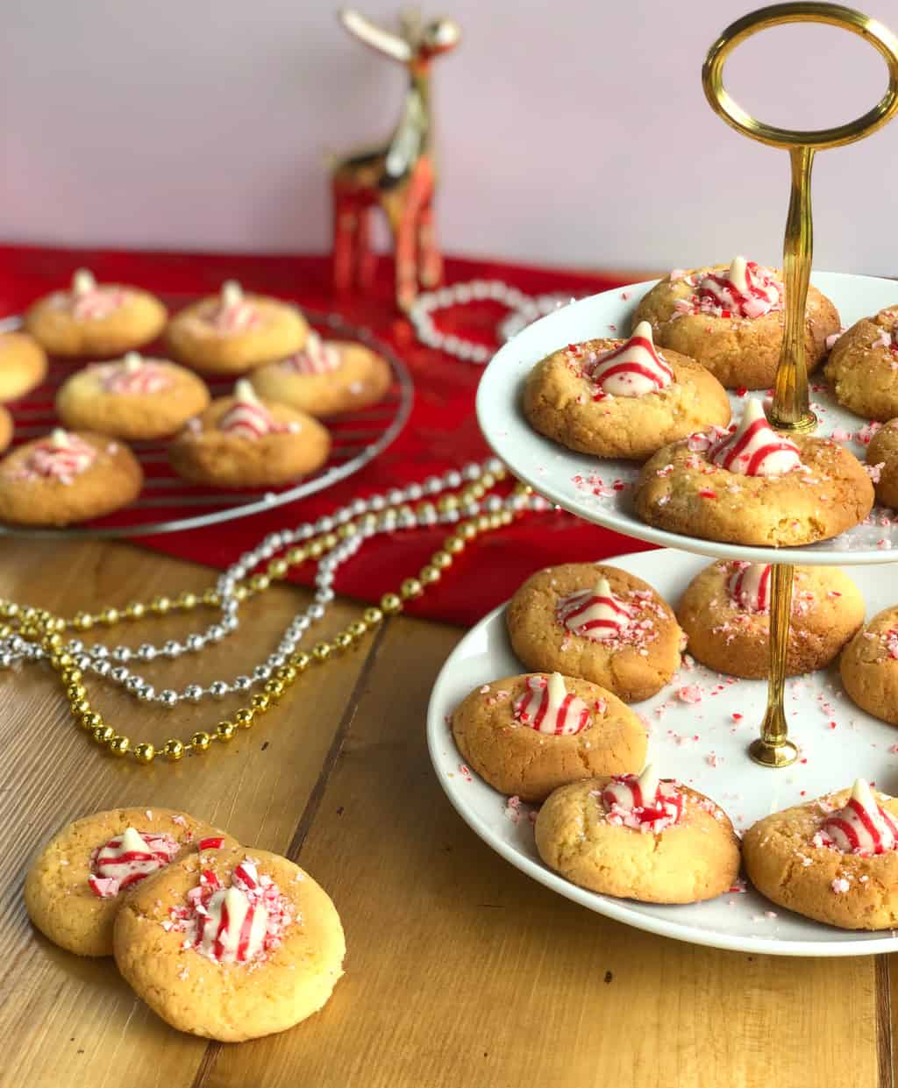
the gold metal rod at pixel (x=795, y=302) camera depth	630 mm
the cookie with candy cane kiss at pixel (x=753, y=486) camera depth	618 mm
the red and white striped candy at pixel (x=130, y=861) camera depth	673 mm
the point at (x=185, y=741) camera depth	770 mm
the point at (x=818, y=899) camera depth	635 mm
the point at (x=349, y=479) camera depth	935 mm
